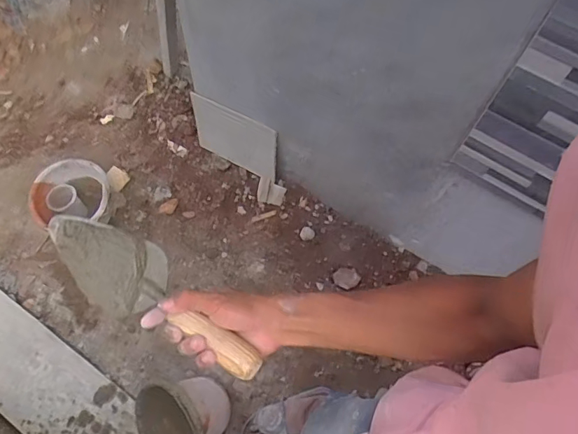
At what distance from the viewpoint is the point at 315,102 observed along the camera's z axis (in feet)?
4.39

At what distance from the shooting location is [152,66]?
212.4 centimetres

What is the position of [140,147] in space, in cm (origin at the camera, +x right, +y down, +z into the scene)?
(-58.5, -27.4, 182.5)

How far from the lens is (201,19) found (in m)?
1.31

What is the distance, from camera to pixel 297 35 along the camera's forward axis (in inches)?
45.95

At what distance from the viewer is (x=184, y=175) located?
1.75 m

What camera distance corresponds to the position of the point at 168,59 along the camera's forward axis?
2.07m

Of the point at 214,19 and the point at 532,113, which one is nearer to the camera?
the point at 532,113

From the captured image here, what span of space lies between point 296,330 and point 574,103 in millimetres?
652

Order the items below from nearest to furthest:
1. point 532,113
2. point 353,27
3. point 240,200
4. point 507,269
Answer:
point 532,113 → point 353,27 → point 507,269 → point 240,200

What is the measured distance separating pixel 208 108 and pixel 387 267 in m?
0.82

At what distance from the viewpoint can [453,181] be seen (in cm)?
113.7

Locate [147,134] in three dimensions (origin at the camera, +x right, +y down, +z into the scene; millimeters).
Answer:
(-568, -332, 1860)

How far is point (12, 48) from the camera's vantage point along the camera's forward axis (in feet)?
7.37

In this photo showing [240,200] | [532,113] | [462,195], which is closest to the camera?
[532,113]

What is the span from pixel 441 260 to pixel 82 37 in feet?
6.21

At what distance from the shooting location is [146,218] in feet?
5.55

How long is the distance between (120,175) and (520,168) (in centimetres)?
137.1

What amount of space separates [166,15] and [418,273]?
1.32 meters

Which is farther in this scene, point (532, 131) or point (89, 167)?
point (89, 167)

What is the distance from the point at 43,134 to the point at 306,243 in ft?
3.76

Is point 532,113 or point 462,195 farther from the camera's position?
point 462,195

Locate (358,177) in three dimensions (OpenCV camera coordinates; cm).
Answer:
(21.1, -12.0, 140.7)
